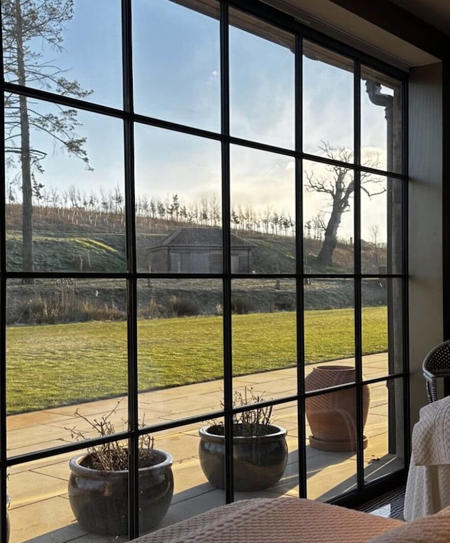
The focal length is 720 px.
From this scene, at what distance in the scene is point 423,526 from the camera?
1.18 meters

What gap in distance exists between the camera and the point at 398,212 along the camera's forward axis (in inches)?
164

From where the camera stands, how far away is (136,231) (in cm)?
250

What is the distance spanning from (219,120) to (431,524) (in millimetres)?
1976

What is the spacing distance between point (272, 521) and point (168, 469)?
115 centimetres

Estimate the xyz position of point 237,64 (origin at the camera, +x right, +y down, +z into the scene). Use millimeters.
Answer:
(47, -833, 2968)

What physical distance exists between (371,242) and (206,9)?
1.58 meters

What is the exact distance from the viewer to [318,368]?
342 cm

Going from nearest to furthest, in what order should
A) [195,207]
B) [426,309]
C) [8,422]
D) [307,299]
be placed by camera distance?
[8,422]
[195,207]
[307,299]
[426,309]

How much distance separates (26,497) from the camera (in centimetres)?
212

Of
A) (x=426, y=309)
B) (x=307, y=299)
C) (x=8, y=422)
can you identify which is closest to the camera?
(x=8, y=422)

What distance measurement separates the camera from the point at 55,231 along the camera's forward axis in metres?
2.23

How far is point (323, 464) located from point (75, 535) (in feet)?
4.99

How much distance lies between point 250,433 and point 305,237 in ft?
3.10

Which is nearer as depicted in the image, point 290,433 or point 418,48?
point 290,433

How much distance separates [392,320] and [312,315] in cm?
87

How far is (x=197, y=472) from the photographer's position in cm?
274

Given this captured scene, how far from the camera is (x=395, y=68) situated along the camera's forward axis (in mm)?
4118

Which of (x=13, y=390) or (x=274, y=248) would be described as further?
(x=274, y=248)

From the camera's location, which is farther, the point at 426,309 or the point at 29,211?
the point at 426,309

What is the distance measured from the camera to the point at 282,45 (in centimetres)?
324

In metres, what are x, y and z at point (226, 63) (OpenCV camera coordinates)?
(0.00, -0.82, 2.90)

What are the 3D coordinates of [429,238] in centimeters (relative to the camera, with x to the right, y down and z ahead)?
(115, -18, 413)
